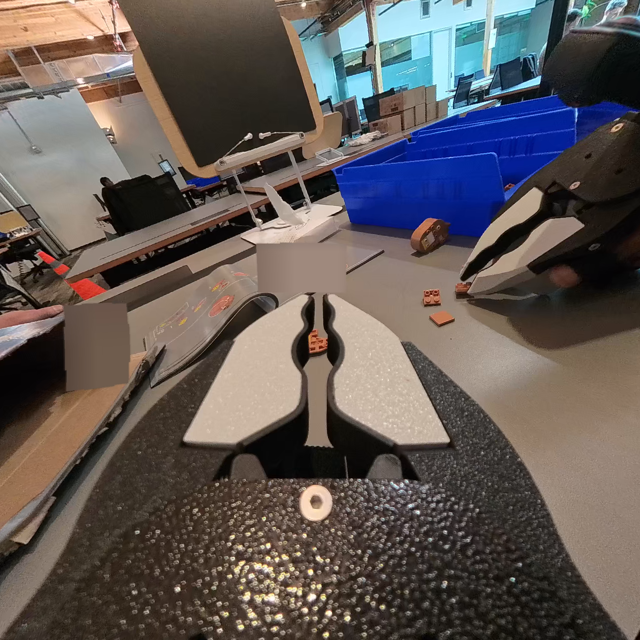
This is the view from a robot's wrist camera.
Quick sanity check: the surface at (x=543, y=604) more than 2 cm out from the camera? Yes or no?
Yes.
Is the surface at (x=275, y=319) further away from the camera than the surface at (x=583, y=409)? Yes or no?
No.
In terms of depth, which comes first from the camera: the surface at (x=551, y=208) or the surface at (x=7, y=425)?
The surface at (x=551, y=208).
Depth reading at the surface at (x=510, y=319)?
23 cm.
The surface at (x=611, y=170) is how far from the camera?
18 cm.
